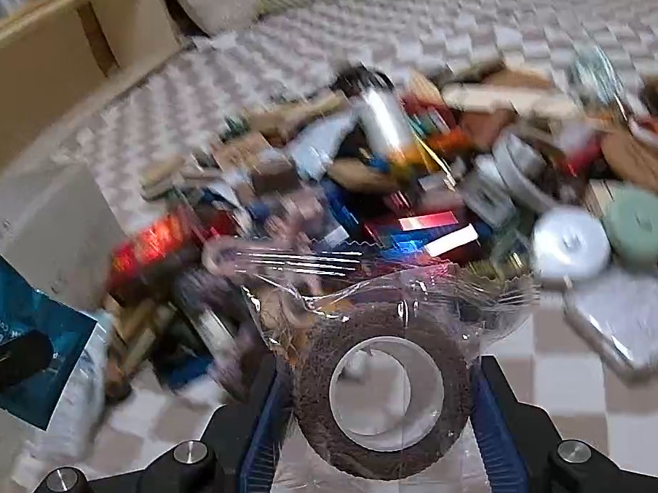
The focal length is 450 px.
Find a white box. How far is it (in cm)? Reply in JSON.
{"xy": [51, 223], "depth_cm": 29.9}
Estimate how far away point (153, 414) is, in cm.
26.7
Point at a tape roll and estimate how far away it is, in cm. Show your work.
Pixel: (435, 417)
Edge pixels: (299, 424), (464, 360)
Apparent size = √((464 − 299)² + (424 − 360)²) = 177 px
Physical size ≈ 4.4 cm
Depth = focal length × physical size ÷ apparent size = 450 × 4.4 ÷ 177 = 11.2 cm
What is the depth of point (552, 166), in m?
0.33
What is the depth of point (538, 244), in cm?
28.3
